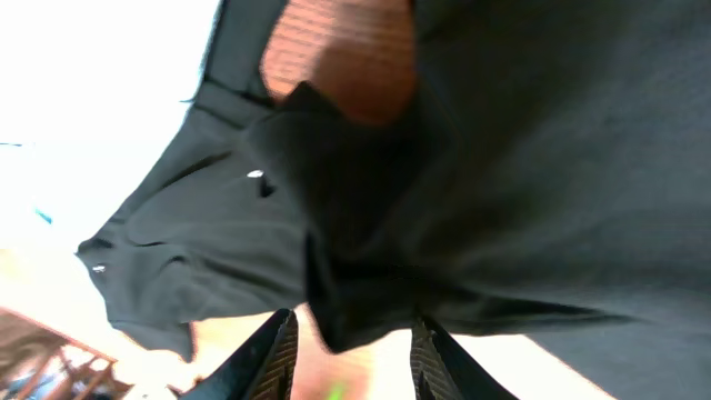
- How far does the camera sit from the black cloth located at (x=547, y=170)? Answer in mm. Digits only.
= 147
